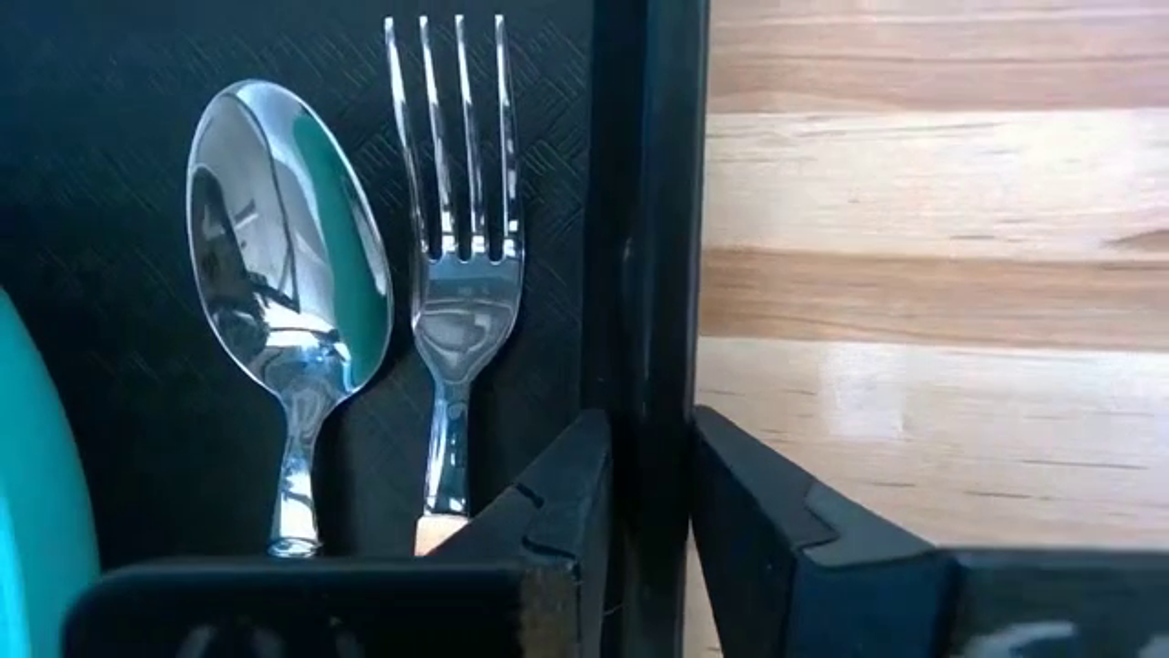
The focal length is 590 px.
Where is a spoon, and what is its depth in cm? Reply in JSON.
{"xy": [293, 291], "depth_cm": 11.1}
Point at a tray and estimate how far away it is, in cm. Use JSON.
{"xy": [643, 218], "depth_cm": 10.2}
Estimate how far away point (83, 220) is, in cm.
12.8
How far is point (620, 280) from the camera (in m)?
0.111
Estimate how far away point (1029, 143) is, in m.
0.108
